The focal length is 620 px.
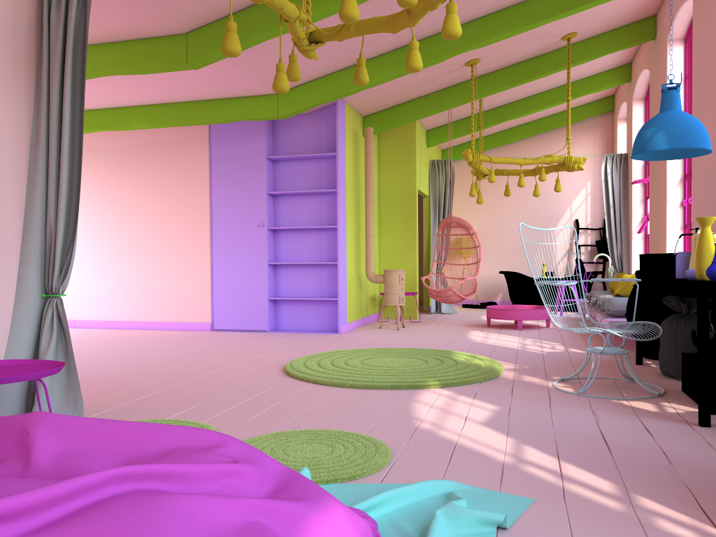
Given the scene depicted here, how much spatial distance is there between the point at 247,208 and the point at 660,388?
5.56m

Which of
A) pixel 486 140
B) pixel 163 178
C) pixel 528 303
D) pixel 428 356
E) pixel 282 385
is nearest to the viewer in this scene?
pixel 282 385

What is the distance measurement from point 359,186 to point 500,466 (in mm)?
6483

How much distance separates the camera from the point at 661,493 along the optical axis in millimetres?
2503

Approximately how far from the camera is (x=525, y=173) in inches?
349

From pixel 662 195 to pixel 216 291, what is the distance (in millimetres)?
5903

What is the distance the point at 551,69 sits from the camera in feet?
27.6

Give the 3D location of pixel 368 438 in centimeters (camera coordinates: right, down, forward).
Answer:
(5, 84, 321)

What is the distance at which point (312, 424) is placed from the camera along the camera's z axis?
3.62 meters

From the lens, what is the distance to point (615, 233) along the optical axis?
1051 centimetres

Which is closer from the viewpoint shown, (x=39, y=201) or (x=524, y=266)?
(x=39, y=201)

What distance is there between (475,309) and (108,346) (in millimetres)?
7082

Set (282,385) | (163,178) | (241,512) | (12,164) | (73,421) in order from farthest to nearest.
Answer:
(163,178)
(282,385)
(12,164)
(73,421)
(241,512)

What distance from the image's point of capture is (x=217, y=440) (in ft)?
6.16

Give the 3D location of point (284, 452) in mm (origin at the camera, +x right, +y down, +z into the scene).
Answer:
(-357, 853, 3000)

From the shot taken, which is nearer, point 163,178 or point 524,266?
point 163,178

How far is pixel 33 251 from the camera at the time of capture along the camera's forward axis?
3648mm

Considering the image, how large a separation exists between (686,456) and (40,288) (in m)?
3.63

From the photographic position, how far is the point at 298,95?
23.8 feet

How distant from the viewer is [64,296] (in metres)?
9.15

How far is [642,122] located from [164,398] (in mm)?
8808

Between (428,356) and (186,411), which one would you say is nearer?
(186,411)

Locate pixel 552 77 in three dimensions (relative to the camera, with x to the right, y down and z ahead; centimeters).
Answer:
(304, -310, 968)
